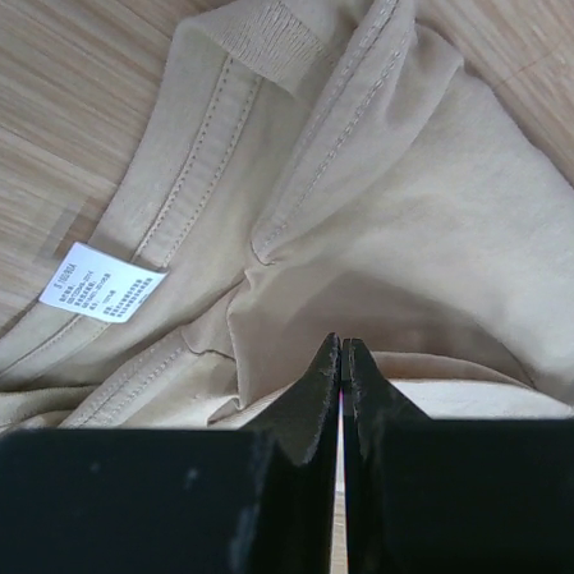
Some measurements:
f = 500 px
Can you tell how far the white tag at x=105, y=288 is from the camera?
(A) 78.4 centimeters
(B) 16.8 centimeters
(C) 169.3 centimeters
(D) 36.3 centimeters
(B) 16.8 centimeters
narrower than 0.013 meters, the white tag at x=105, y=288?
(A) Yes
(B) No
(B) No
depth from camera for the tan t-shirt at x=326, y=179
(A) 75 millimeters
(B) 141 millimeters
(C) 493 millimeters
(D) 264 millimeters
(B) 141 millimeters
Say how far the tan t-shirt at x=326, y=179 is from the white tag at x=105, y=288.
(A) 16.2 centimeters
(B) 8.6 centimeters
(B) 8.6 centimeters
